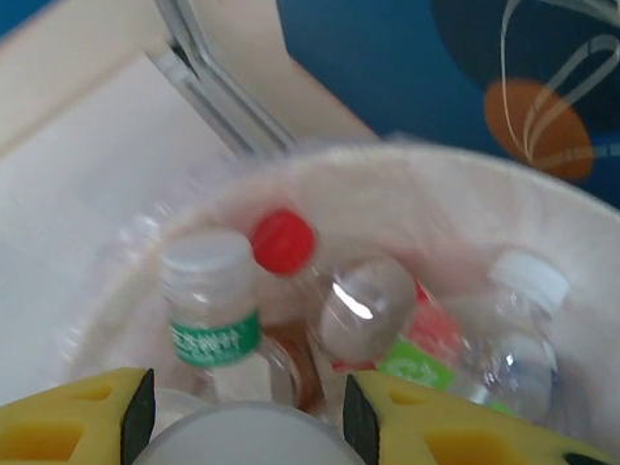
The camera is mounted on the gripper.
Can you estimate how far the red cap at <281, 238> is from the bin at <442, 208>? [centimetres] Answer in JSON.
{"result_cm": 7.5}
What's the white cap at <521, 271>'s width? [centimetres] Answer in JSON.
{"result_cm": 1.7}
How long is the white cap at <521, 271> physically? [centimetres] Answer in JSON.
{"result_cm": 3.4}
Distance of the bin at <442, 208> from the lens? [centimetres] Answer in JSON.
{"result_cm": 23.6}
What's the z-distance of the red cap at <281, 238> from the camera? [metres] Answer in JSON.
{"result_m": 0.239}
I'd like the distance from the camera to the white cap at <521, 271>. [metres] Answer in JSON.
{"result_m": 0.238}
